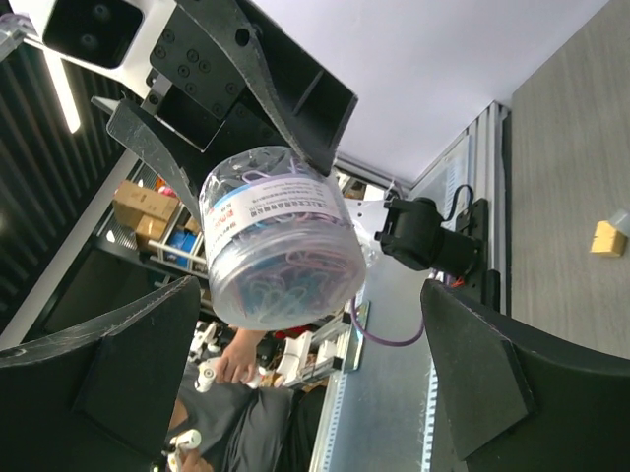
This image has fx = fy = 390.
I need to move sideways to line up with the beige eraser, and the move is two hundred seventy-two millimetres to the right.
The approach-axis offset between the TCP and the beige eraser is one hundred forty-one millimetres.
